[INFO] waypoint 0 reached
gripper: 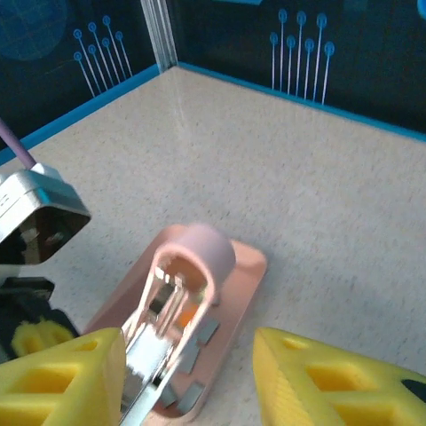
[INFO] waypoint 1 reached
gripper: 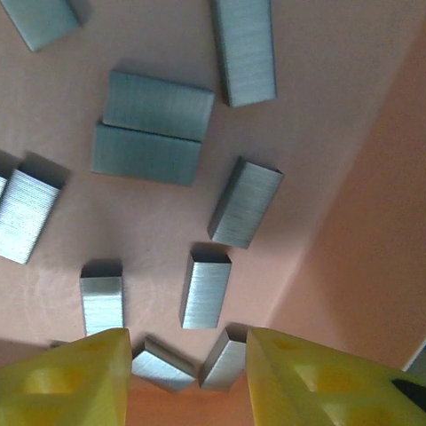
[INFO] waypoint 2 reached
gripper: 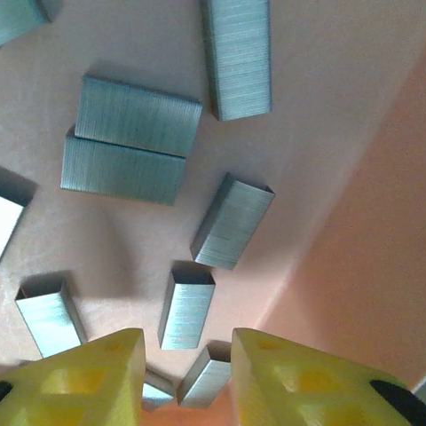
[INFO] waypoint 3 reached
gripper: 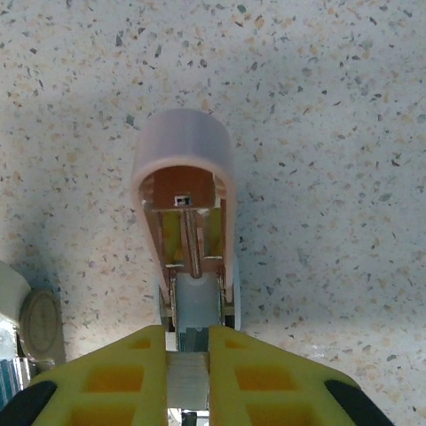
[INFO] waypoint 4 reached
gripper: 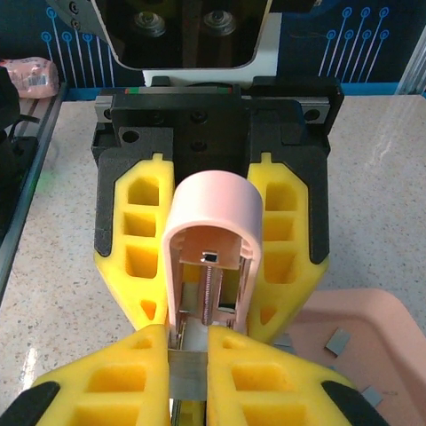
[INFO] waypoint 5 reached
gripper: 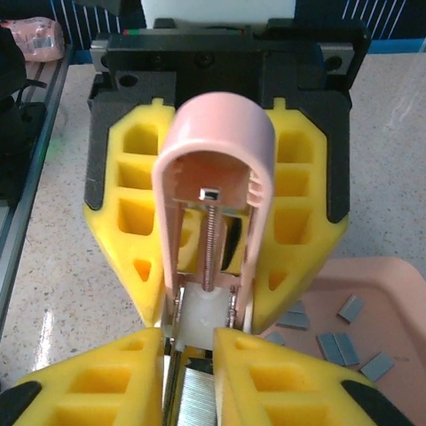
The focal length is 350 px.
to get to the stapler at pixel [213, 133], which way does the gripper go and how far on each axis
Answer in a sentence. To land the fingertips on the stapler at pixel [213, 133], translate the gripper 0.4 cm right, 5.9 cm up and 1.1 cm back.
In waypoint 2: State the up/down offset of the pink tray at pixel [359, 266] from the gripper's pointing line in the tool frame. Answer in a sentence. In the eye-in-hand camera, the up/down gap between the gripper's aim and the pink tray at pixel [359, 266] is 2.1 cm up.
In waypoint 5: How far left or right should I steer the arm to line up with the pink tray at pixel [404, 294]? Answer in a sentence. The side offset from the fingertips to the pink tray at pixel [404, 294] works out to 19.1 cm right.
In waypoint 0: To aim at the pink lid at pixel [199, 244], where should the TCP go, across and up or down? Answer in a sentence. To face the pink lid at pixel [199, 244] head-on, the hand should translate 0.4 cm right and 1.8 cm up.
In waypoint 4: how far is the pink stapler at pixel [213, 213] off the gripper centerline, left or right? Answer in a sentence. The lateral move that lines the hand up with the pink stapler at pixel [213, 213] is 0.5 cm right.
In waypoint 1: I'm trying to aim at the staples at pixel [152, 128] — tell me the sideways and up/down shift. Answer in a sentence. Before approaching the staples at pixel [152, 128], the arm must first move 0.9 cm left and 5.3 cm up.
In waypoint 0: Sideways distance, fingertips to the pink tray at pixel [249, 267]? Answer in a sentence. Measured sideways from the fingers, the position of the pink tray at pixel [249, 267] is 7.0 cm right.
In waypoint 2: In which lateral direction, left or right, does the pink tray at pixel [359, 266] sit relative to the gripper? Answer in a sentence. To bring the tool in line with the pink tray at pixel [359, 266], nudge it right.
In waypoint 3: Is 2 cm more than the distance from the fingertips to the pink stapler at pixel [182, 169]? No.
